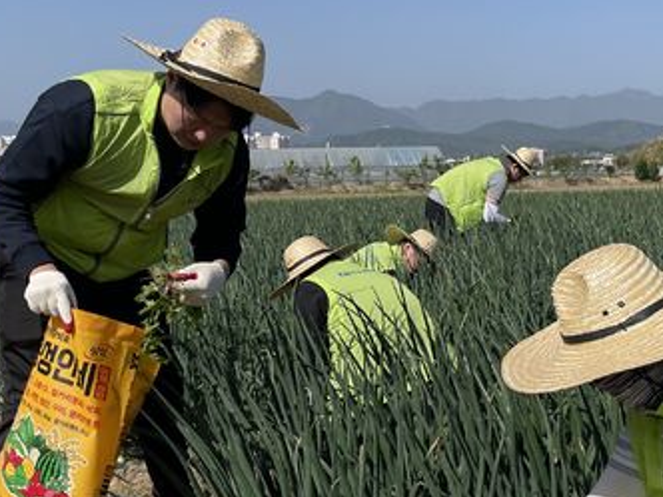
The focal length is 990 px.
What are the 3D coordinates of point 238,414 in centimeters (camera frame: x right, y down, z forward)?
(-17, 31, 183)

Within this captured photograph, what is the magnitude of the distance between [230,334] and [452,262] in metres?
1.05

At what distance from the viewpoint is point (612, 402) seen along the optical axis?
1739mm

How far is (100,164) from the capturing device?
2059mm

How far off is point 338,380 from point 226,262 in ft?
1.81

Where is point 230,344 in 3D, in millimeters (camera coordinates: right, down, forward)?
(-266, 256, 2652)

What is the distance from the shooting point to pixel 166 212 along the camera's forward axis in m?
2.23

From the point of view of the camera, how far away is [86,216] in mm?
2152

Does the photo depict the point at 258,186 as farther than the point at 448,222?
Yes

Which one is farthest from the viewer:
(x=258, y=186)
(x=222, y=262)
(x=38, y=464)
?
(x=258, y=186)

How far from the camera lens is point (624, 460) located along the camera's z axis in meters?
1.45

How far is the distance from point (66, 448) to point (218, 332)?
0.80m

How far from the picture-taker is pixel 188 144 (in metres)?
2.09

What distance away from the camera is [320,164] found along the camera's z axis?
66493 mm

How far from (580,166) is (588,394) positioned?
56.7 metres

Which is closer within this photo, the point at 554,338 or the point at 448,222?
the point at 554,338

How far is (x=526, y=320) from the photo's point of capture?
2481mm

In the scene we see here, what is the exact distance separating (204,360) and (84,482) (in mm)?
524

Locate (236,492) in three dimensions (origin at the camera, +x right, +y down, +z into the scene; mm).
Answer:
(-176, 453, 1831)

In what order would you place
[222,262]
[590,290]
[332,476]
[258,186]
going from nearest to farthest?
[590,290] → [332,476] → [222,262] → [258,186]

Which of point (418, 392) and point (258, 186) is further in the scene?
point (258, 186)

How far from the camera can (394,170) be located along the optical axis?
61.8 metres

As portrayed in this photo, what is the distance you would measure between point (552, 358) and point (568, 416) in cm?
45
